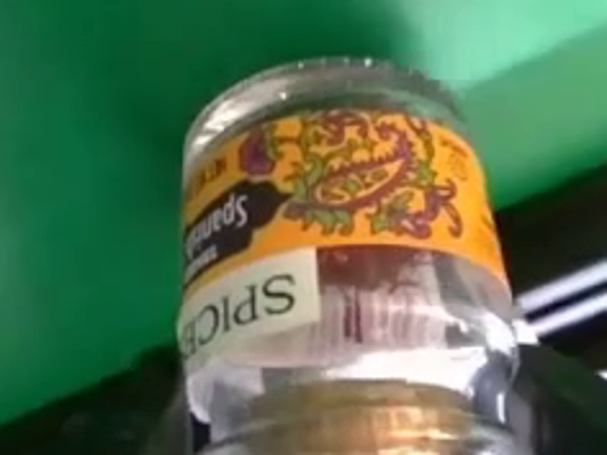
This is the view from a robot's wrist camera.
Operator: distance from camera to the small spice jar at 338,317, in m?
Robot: 0.090
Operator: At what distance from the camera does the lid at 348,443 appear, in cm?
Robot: 8.5
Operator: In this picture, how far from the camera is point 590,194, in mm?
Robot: 157
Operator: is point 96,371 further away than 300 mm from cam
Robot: no
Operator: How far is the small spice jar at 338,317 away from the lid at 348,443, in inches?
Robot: 0.5
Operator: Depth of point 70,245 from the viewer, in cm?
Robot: 13.9
